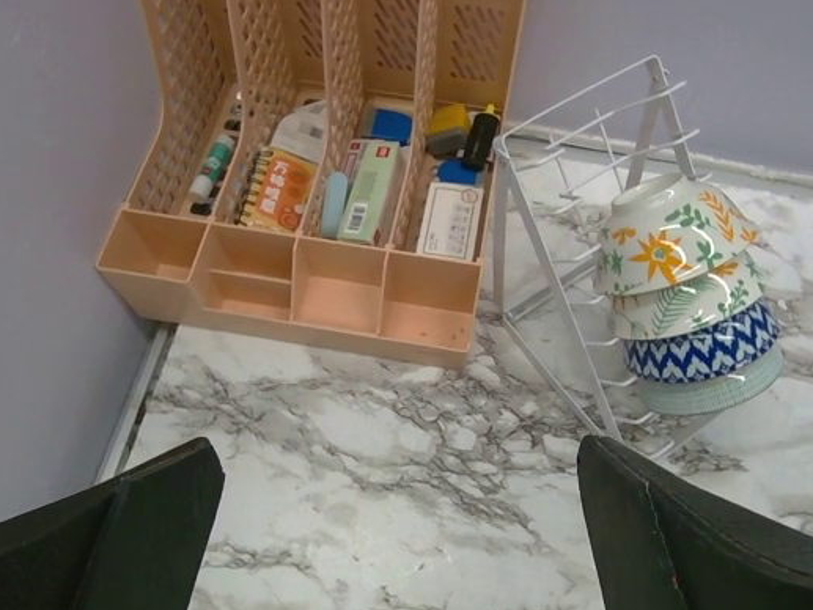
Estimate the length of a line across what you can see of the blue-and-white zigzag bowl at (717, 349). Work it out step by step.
True size ≈ 10.7 cm
Edge pixels: (633, 371), (778, 325)
Size in the image = √((778 - 633)² + (371 - 325)²) = 152 px
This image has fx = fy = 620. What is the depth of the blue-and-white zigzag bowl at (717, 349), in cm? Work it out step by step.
Depth = focal length × true size / size in the image = 620 × 10.7 / 152 = 43.6 cm
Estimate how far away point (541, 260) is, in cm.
47.2
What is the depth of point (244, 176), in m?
0.605
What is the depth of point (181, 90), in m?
0.606
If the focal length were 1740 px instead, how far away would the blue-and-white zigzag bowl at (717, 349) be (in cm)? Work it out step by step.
Depth = focal length × true size / size in the image = 1740 × 10.7 / 152 = 122.5 cm
